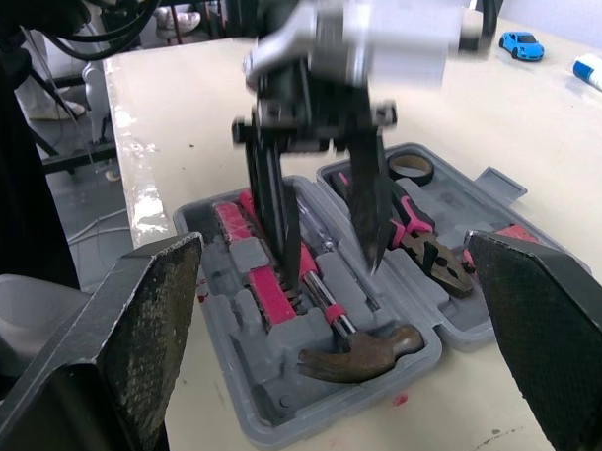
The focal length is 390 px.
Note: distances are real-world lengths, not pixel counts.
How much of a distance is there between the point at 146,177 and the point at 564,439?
392 millimetres

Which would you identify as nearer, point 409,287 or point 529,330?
point 529,330

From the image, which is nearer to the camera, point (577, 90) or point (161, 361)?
point (161, 361)

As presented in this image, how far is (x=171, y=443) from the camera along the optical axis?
0.665ft

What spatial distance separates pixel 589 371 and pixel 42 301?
43.4 centimetres

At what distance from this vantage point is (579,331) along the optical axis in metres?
0.06

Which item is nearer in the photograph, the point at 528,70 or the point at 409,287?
the point at 409,287

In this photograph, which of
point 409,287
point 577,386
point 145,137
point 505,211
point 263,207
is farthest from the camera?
point 145,137

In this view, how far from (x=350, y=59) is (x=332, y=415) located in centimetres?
16.4

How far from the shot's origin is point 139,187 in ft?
1.23

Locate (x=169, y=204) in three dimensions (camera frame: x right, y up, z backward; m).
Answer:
(-0.124, 0.020, -0.358)

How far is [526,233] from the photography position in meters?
0.28

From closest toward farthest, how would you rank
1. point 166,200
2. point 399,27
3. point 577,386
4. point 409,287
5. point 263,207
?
point 577,386 → point 399,27 → point 263,207 → point 409,287 → point 166,200

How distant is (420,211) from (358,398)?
15.9cm

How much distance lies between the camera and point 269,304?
24.4 centimetres

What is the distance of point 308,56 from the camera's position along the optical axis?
0.15 metres

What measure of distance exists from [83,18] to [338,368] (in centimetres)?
31.1

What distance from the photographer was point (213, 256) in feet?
0.93

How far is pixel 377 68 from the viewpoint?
0.390 ft

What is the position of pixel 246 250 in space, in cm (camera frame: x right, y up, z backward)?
(-4.0, -1.7, -27.5)

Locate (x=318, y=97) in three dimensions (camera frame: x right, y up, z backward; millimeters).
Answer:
(7, 55, -165)

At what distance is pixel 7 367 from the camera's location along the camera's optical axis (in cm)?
32.9

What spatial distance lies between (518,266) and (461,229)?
22.9 cm
